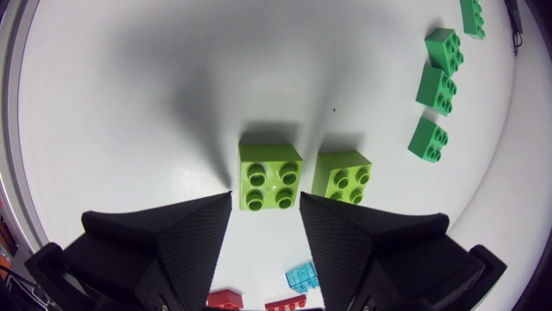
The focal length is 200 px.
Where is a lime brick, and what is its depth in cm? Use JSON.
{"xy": [269, 176], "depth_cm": 9.5}
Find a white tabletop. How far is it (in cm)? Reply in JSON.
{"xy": [130, 86], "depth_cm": 8.0}
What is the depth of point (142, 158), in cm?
9.8
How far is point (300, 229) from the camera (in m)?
0.15
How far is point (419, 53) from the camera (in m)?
0.10
